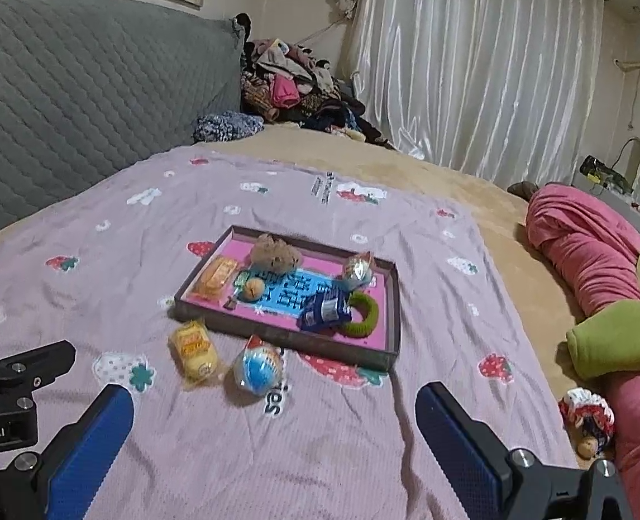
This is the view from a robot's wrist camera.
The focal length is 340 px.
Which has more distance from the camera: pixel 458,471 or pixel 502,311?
pixel 502,311

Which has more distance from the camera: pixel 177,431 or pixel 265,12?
pixel 265,12

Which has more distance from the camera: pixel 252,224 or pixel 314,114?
pixel 314,114

